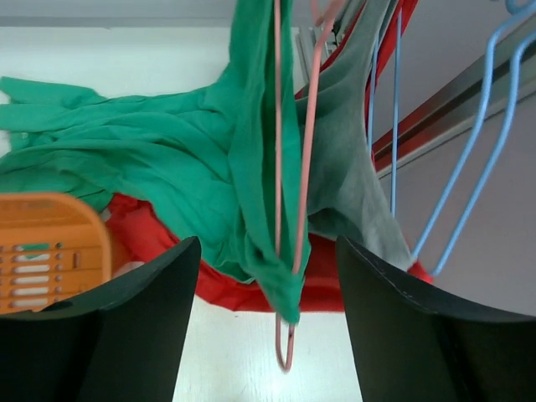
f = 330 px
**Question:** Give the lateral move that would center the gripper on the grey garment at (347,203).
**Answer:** 3.0 in to the right

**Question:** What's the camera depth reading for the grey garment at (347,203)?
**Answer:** ~12.3 in

